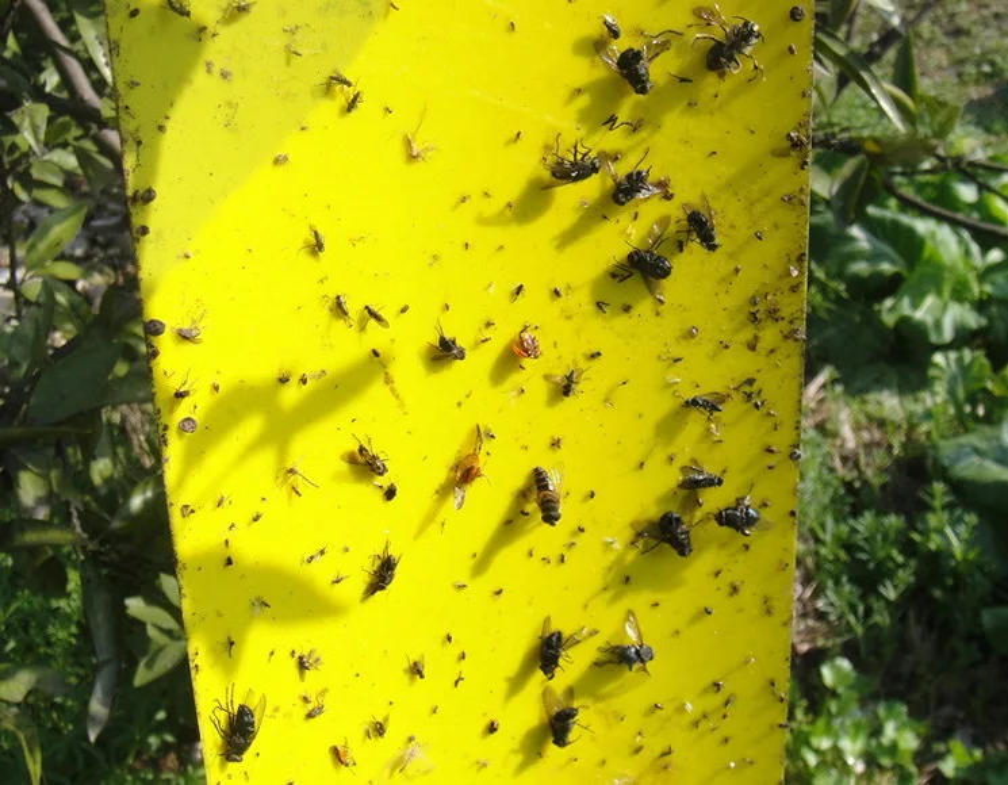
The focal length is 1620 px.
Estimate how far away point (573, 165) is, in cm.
47.9
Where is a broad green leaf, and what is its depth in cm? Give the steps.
Location: (102, 644)
Opposite edges: (89, 561), (96, 738)
Size in the image = √((96 − 89)² + (738 − 561)²) = 177 px
Physical size ≈ 6.0 cm
Distance from the camera = focal length × physical size ÷ size in the image = 1620 × 6.0 ÷ 177 = 54.9 cm
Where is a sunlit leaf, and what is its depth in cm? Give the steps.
Location: (858, 73)
Opposite edges: (817, 30), (905, 129)
Size in the image = √((905 − 817)² + (129 − 30)²) = 132 px
Physical size ≈ 4.8 cm
Distance from the camera = focal length × physical size ÷ size in the image = 1620 × 4.8 ÷ 132 = 58.9 cm
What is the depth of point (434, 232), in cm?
47.7
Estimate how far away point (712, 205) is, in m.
0.493
